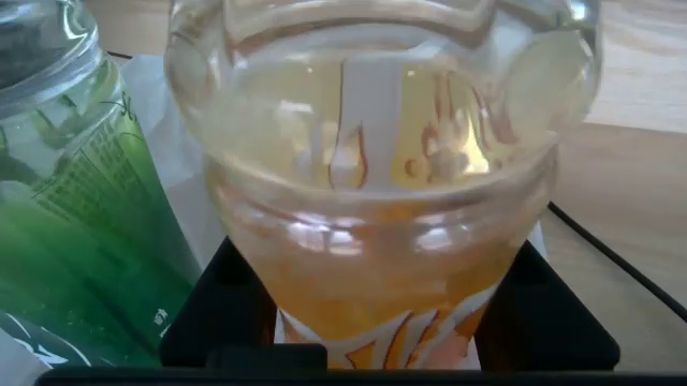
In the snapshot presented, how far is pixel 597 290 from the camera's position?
0.652 feet

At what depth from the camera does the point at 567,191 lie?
25.4 cm

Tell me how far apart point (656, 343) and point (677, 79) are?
9.29 inches

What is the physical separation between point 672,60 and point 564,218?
0.580 feet

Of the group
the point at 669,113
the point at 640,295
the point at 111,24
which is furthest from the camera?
the point at 111,24

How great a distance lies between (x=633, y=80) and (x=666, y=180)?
0.316ft

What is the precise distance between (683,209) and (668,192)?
0.02 m

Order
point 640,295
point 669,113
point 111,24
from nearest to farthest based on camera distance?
point 640,295, point 669,113, point 111,24

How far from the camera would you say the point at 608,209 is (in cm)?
24.0

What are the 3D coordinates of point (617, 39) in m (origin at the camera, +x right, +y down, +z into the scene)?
(0.224, -0.125, 0.279)

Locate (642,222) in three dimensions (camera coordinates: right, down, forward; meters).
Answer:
(0.201, 0.019, 0.231)

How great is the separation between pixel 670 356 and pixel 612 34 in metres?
0.24

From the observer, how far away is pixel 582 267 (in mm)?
209

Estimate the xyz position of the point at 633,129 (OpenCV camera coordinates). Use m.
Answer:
(0.255, -0.056, 0.301)

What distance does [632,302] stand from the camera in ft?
0.63

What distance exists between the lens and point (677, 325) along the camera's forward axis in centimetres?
18.3

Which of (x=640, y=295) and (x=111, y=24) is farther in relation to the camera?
(x=111, y=24)

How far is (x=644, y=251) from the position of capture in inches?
8.50

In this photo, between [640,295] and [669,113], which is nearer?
[640,295]

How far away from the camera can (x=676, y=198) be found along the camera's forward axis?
24.4 cm

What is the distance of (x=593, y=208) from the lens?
24.1cm
